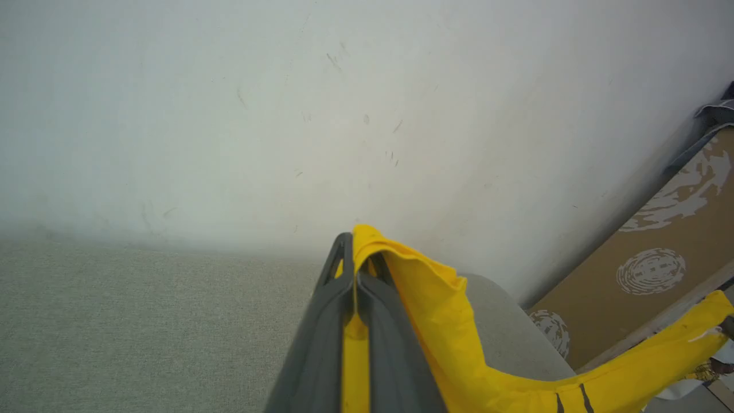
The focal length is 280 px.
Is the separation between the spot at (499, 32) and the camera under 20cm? No
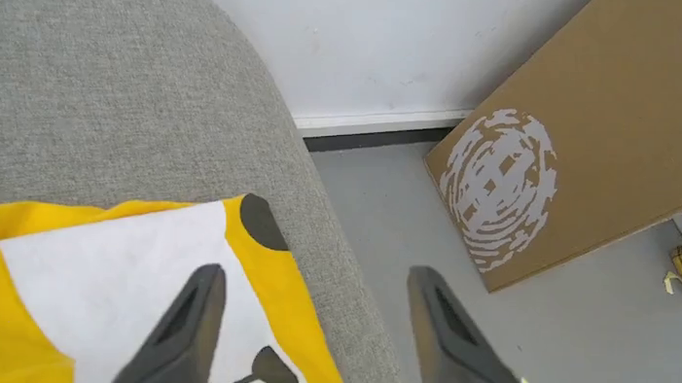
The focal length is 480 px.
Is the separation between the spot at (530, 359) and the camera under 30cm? No
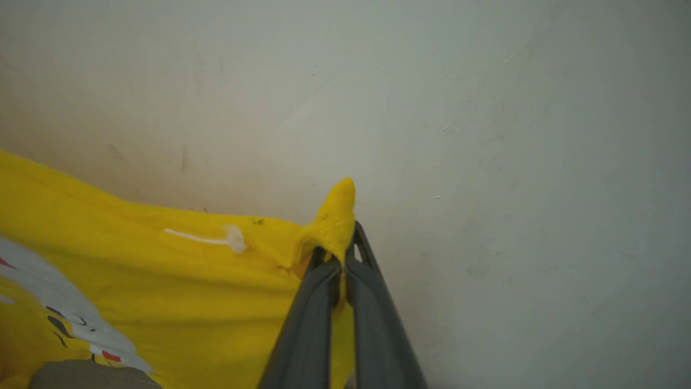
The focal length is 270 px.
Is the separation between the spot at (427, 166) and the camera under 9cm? No
